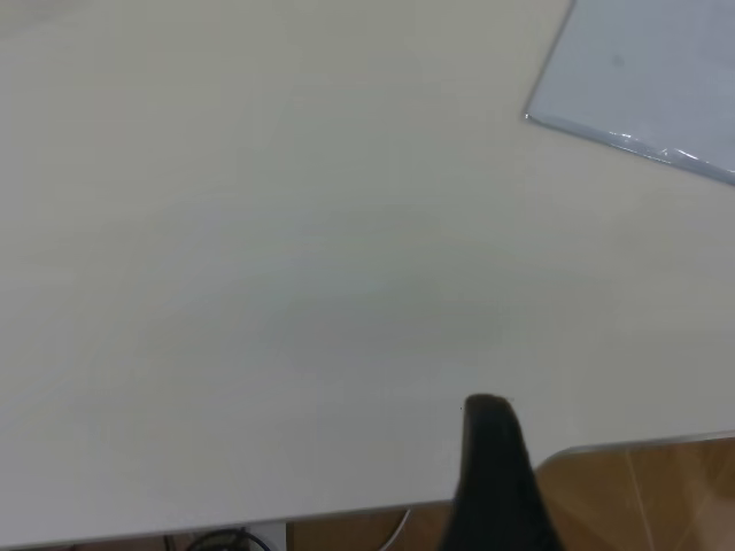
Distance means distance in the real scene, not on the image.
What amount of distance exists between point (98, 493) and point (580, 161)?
40.8 cm

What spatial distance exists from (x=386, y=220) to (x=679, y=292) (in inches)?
8.28

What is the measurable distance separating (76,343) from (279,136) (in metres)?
0.214

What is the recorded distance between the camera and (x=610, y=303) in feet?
1.599

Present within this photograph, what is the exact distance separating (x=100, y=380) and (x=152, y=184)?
155 millimetres

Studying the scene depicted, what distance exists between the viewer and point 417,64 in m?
0.581

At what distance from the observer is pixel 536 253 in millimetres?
505

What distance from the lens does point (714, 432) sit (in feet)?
1.476

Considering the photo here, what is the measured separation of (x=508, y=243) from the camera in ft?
1.669

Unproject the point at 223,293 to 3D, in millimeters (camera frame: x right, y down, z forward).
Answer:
(-107, 7, 494)

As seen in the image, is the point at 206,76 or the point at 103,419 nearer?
the point at 103,419

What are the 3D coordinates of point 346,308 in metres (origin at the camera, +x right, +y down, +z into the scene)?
(-0.020, 0.017, 0.488)

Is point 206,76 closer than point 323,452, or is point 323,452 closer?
point 323,452

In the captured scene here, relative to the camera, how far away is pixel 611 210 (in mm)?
520

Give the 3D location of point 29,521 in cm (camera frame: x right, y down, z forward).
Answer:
(-20.9, 14.4, 42.9)

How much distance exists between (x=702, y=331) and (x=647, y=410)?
71 millimetres

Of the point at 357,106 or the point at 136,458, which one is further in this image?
the point at 357,106

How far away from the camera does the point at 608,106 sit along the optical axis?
56.3 centimetres

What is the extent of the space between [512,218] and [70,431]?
1.096 ft

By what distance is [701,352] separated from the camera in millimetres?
471

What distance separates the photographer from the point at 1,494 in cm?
43.6
